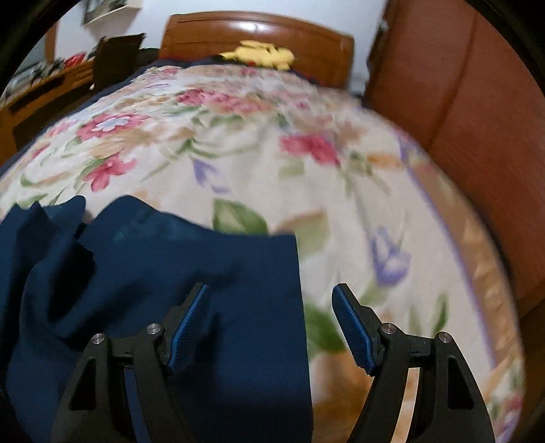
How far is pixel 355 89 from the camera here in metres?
1.289

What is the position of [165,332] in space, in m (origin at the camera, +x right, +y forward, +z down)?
(-0.045, 0.073, 0.042)

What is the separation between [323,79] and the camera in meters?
1.185

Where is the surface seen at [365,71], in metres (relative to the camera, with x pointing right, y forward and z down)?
(0.745, 1.182, -1.278)

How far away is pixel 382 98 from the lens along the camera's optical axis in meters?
0.971

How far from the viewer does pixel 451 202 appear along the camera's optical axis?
1.258 ft

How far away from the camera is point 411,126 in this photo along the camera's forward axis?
2.439 ft

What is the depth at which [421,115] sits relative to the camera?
2.181 feet

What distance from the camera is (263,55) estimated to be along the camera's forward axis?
979 mm

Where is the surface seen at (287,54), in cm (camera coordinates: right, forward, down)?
(10.5, 100.4, -116.2)

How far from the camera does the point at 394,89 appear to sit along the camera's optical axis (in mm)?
847

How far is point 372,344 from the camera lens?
0.066 meters
